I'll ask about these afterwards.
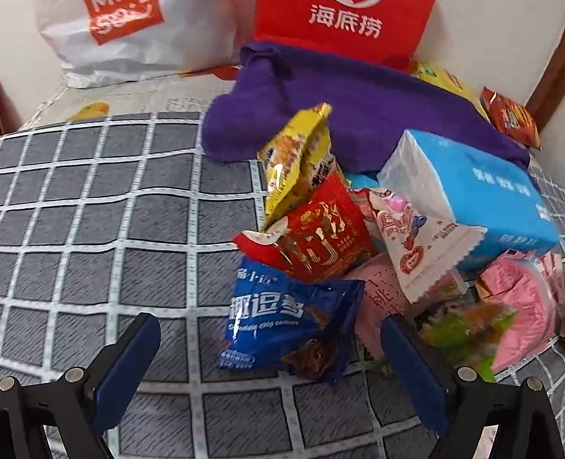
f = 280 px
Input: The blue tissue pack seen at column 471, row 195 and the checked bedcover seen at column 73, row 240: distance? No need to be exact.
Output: Approx. 246 millimetres.
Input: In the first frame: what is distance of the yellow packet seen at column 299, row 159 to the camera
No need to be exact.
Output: Approx. 134 millimetres.
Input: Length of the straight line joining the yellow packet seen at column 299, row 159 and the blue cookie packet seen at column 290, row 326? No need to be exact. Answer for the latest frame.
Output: Approx. 79 millimetres.
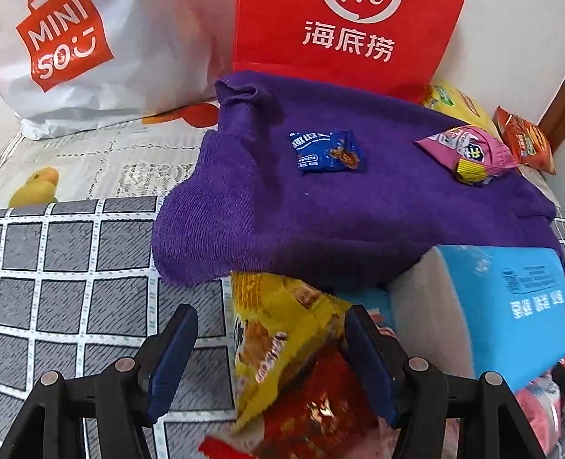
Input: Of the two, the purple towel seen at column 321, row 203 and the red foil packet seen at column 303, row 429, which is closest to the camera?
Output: The red foil packet.
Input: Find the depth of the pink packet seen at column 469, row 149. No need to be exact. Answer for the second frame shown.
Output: Approx. 221 millimetres.
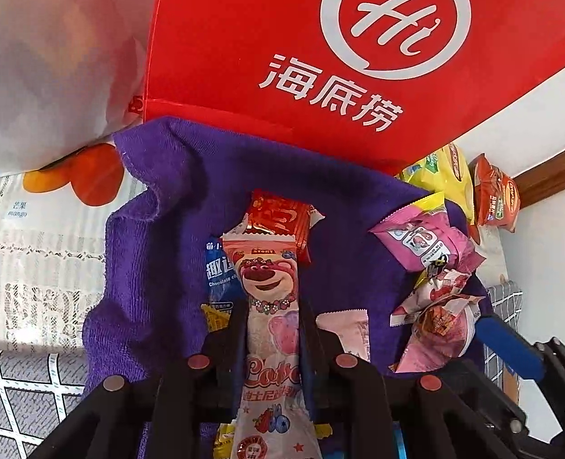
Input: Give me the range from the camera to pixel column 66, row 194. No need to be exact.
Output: Approx. 146 millimetres.
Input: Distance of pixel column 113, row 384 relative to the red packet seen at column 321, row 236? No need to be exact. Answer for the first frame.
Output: Approx. 111 millimetres.
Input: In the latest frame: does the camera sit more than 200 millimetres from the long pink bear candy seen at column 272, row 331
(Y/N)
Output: N.
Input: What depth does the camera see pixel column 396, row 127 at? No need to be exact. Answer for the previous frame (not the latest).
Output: Approx. 284 millimetres.
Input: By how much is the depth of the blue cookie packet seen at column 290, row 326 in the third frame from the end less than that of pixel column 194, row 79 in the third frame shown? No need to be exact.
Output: 21 millimetres.
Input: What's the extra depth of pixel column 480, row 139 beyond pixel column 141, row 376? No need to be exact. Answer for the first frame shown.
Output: Approx. 225 millimetres.
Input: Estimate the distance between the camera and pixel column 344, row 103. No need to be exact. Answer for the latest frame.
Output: Approx. 161 millimetres.
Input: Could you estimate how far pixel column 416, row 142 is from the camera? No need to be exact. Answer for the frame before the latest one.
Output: Approx. 270 millimetres.
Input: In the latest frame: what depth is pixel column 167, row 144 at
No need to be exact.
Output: Approx. 148 millimetres.
